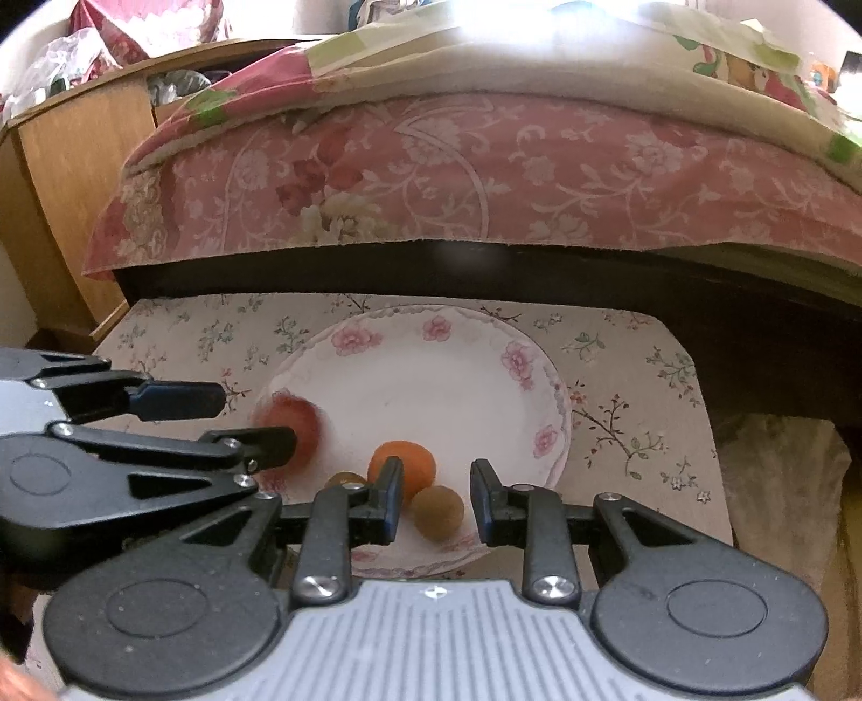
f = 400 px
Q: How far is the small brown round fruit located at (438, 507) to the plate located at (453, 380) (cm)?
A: 10.4
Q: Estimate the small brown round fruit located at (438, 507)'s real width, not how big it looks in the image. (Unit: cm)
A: 2.3
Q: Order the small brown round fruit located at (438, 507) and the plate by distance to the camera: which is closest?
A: small brown round fruit
